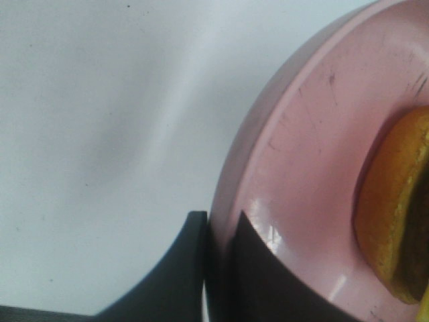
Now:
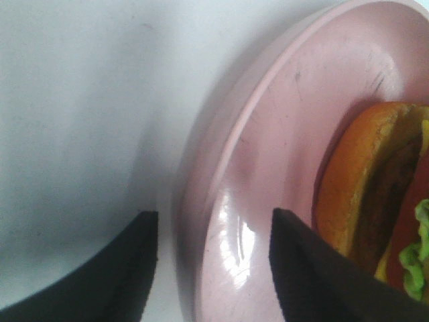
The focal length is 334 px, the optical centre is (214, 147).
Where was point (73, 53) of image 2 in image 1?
[106, 31]
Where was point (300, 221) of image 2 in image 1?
on the gripper
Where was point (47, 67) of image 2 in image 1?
[93, 32]
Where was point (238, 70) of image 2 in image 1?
[183, 73]
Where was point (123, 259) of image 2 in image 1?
on the gripper
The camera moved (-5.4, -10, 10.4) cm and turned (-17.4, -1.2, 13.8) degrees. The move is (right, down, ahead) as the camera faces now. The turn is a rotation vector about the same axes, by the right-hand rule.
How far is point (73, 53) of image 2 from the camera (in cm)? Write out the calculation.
Same point in image 1: (106, 31)
Lens distortion: small
With the camera's turn undone = (106, 31) rotated by (17.4, 1.2, -13.8) degrees = (56, -62)
Shift in y = -62 - 53 = -115 px
Pixels from centre = -62 - 147 = -209 px
Depth = (focal length * move down - pixels from centre * move ahead) / shift = (334 * (-10) - (-209) * 10.4) / (-115) = (-3340 - (-2173.6)) / (-115) = -1166.4 / (-115) = 10.1 cm
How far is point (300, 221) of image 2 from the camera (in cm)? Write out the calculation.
Same point in image 1: it moves with the camera, so can't triangulate
Depth by eye: about 10.6 cm
